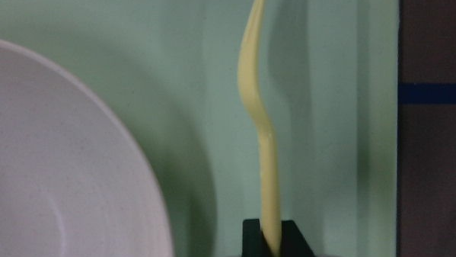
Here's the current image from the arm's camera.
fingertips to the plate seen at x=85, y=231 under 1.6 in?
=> nope
